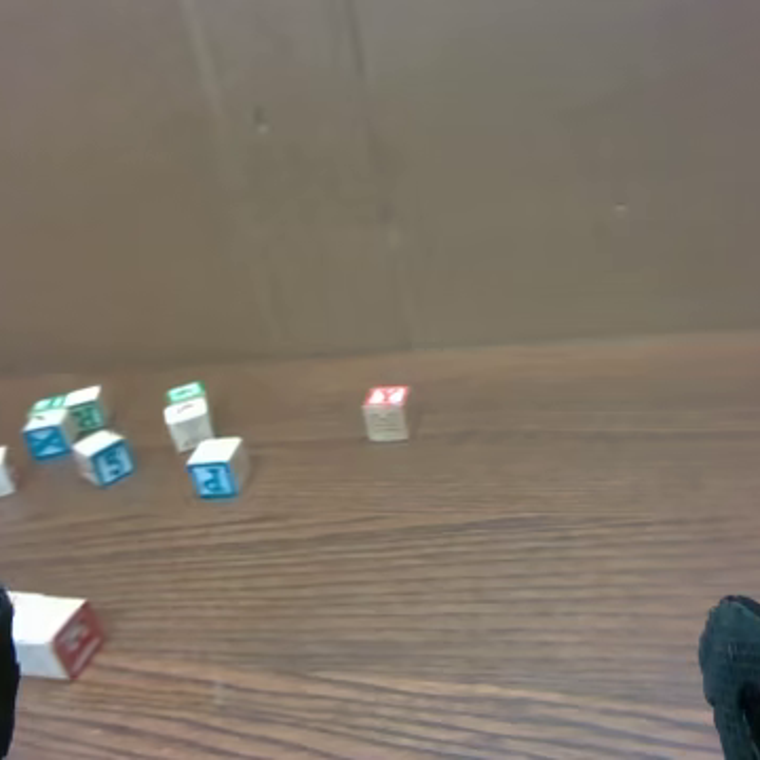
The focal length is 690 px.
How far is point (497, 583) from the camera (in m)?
0.36
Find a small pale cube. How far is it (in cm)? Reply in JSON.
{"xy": [102, 454], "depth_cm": 51.6}
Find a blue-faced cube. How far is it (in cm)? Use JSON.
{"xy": [51, 429], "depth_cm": 57.7}
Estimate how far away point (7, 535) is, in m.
0.48
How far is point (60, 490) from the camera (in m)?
0.53
